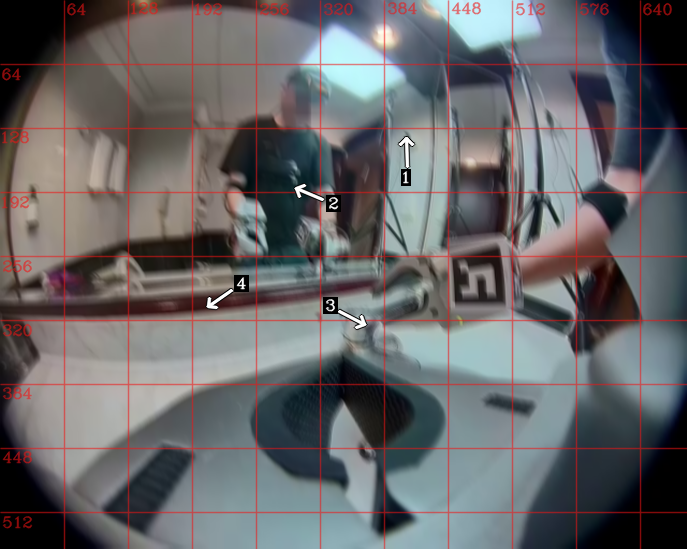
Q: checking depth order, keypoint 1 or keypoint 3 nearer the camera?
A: Keypoint 3
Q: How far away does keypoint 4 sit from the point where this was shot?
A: 20.7 cm
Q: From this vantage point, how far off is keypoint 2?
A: 73.2 cm
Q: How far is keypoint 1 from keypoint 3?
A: 122.0 cm
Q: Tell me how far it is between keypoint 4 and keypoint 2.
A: 70.4 cm
